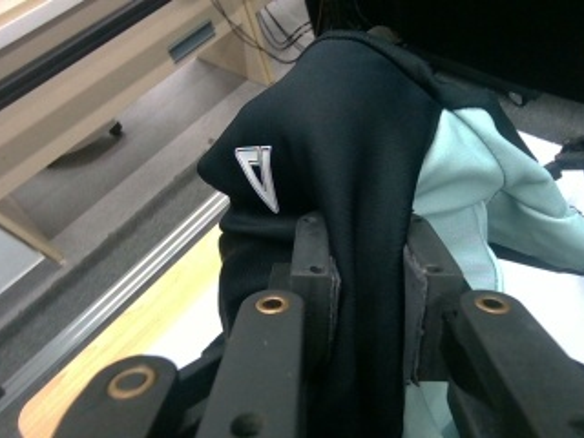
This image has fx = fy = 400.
The range from the camera to the spot at pixel (484,17) is 127.7 centimetres.
The range from the camera to the spot at pixel (349,156) is 9.6 centimetres.
Taking depth into account, the spot at pixel (272,72) and the spot at pixel (349,156) are 189.7 centimetres apart.
The range offset of the spot at pixel (272,72) beyond the spot at pixel (457,190) is 174.2 centimetres.
From where the picture was taken, the spot at pixel (344,210) is about 9.3 centimetres away.
